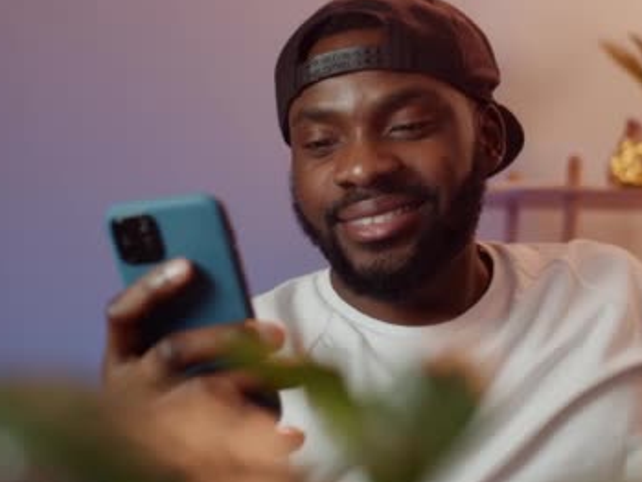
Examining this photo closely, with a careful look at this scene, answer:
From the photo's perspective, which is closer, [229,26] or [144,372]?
[144,372]

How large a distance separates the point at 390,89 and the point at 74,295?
2.34m

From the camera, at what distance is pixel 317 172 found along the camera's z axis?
104 centimetres

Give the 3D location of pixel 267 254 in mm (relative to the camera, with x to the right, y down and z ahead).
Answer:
(-155, 40, 3461)

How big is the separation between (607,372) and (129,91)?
95.7 inches

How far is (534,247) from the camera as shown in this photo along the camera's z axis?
1235 millimetres

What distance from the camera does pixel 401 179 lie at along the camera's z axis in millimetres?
1023

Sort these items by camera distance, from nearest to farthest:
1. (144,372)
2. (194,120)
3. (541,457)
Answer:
(144,372), (541,457), (194,120)

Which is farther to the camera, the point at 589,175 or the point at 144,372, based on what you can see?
the point at 589,175

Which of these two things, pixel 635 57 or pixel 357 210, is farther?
pixel 635 57

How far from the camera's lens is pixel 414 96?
1.04 m

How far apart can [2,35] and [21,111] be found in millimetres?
204

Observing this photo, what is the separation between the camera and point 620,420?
3.36 feet

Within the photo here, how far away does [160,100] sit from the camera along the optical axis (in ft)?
10.8

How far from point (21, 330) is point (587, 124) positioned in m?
1.87

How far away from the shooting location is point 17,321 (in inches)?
125

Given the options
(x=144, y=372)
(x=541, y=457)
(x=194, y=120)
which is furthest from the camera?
(x=194, y=120)

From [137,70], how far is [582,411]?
2.45 m

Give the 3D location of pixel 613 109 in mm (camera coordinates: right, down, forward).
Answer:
(943, -424, 3821)

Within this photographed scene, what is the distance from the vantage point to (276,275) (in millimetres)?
3463

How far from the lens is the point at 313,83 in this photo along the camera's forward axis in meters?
1.06

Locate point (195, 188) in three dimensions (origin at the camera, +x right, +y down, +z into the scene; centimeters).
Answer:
(-35, -15, 334)

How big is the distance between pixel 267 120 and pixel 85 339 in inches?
31.5
